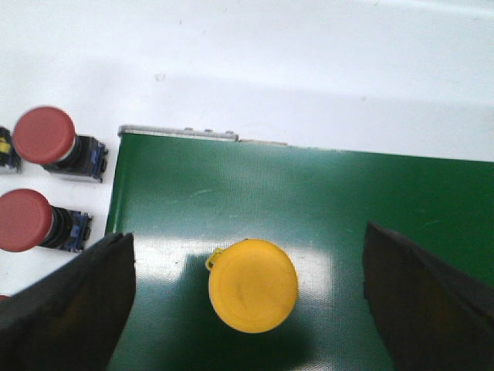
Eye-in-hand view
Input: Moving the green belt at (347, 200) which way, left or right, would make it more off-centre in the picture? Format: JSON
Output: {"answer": "right"}
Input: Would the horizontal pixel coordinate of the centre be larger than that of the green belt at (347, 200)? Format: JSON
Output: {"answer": "no"}
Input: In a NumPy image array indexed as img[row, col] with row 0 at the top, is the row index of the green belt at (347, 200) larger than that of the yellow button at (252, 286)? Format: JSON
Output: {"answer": "no"}
